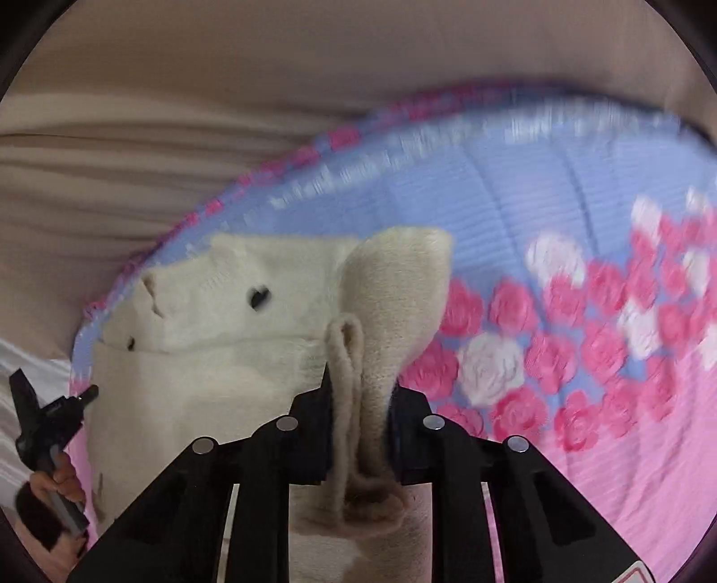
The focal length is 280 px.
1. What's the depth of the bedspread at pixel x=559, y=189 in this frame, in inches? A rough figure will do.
I'd say 4 in.
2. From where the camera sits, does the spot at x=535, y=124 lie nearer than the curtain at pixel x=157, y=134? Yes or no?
Yes
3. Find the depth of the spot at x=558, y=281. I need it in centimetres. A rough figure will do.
9 cm from the camera.
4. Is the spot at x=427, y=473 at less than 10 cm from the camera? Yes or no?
Yes
